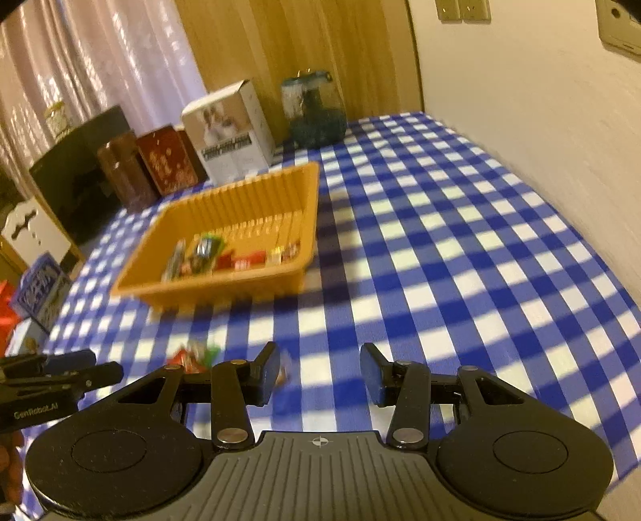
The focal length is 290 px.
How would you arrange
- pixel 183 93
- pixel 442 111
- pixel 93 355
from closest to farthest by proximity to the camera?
1. pixel 93 355
2. pixel 442 111
3. pixel 183 93

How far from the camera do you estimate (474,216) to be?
0.348 meters

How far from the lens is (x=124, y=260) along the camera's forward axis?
1.607 ft

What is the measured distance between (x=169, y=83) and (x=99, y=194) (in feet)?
2.756

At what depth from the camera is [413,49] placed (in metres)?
0.543

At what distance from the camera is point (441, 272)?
0.301 m

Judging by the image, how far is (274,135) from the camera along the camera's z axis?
67.2 cm

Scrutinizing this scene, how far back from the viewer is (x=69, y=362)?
0.614 ft

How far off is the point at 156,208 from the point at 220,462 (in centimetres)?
70.1

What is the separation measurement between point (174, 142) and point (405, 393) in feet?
2.182

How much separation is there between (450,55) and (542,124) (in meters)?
0.272

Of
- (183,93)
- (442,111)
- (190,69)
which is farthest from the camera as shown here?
(183,93)

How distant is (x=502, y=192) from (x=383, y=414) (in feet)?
1.154

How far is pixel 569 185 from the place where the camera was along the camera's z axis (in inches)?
10.96

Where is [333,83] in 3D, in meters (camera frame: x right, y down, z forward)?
(0.026, -0.394, 0.516)

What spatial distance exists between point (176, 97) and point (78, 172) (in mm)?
819

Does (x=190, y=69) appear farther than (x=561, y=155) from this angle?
Yes

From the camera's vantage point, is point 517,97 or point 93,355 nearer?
point 93,355

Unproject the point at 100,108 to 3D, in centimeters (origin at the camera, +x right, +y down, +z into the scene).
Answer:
(-120.7, -92.9, 111.3)

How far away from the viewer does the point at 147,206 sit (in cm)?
62.3

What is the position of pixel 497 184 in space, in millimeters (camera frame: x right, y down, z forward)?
(268, -141, 382)

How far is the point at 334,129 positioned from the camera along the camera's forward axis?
1.874ft
